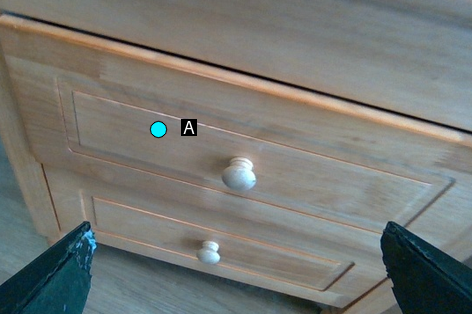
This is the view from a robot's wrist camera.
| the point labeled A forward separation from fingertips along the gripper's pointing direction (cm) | 16.2 |
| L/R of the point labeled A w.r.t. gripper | left |
